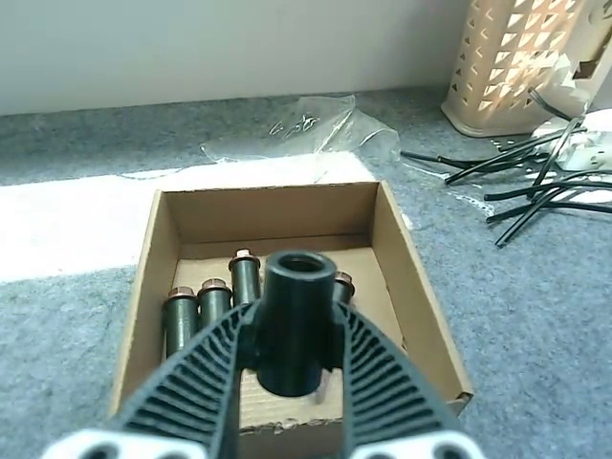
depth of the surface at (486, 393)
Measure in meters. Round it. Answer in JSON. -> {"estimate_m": 0.24}
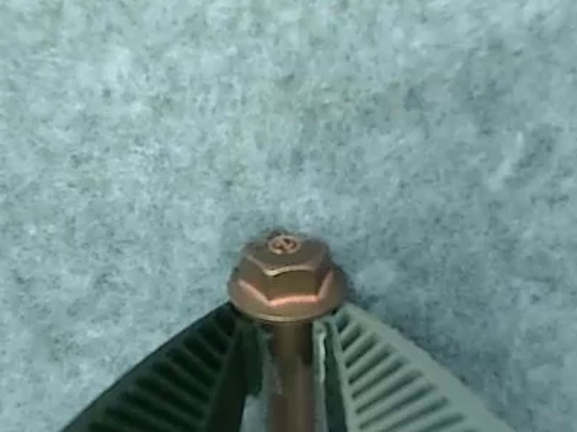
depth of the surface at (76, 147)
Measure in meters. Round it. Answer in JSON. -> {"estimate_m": 0.10}
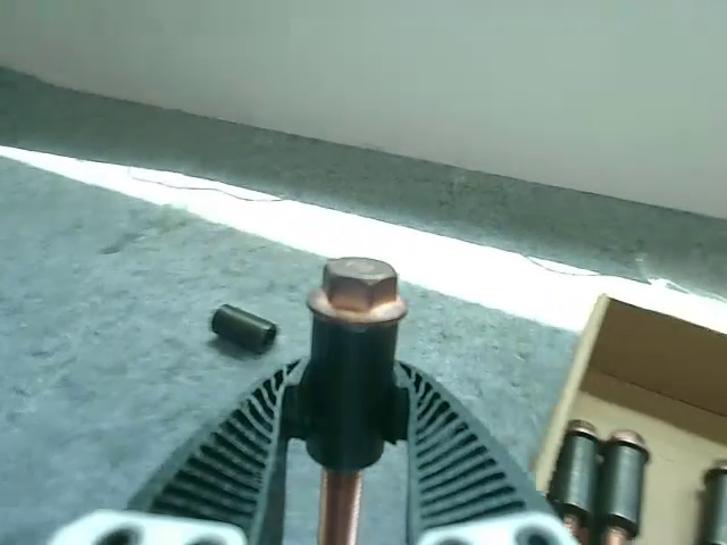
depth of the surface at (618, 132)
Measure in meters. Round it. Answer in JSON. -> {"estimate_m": 0.41}
